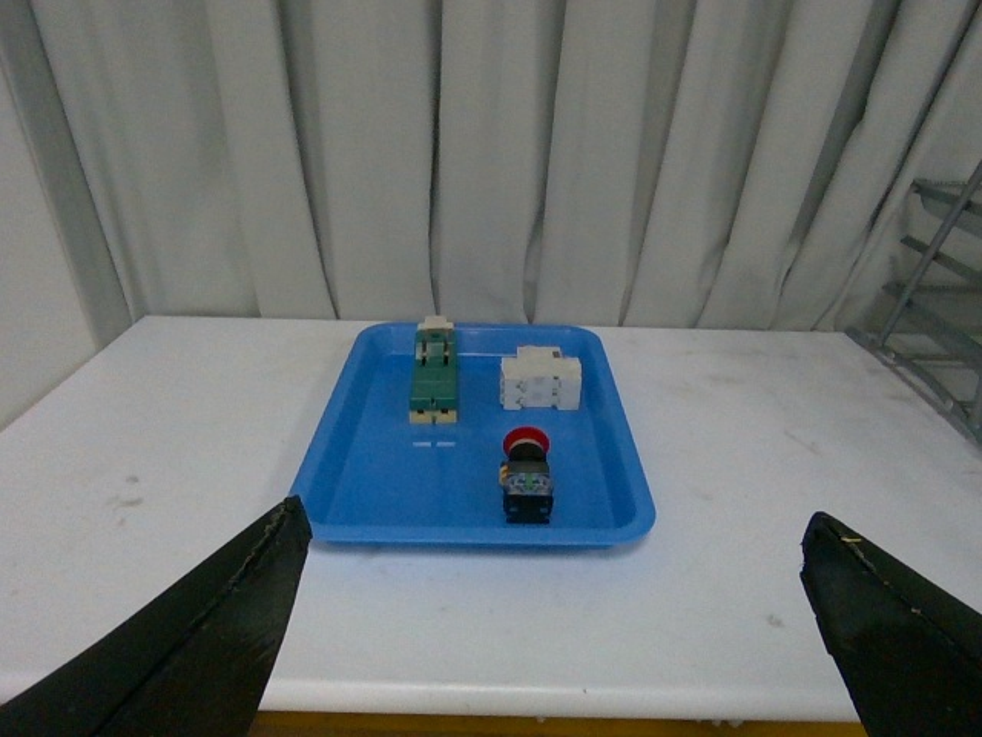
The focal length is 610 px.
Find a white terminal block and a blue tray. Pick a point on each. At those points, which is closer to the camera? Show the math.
White terminal block: pixel (540, 376), depth ~ 58.1 cm
Blue tray: pixel (387, 479), depth ~ 50.7 cm
Comparison: 50.7 < 58.1
Closer to the camera: blue tray
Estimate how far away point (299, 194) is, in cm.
65.3
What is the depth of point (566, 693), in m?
0.352
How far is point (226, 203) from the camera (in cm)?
66.9
